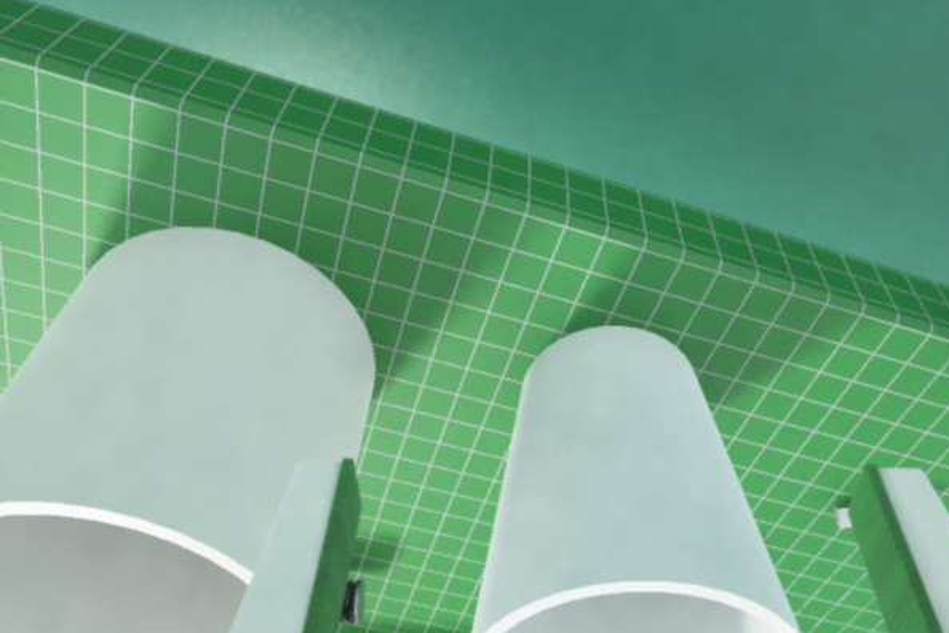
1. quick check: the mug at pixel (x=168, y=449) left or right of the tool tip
left
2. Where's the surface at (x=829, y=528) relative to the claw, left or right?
right
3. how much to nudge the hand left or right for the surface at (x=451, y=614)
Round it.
left by 4 centimeters
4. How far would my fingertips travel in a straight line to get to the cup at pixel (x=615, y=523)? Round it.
6 centimeters
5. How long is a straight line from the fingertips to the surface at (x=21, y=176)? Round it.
18 centimeters
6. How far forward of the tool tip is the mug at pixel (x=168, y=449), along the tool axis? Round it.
4 centimeters
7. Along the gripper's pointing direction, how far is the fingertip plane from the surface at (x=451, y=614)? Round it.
11 centimeters
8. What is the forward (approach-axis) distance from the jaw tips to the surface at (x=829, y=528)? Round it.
11 centimeters
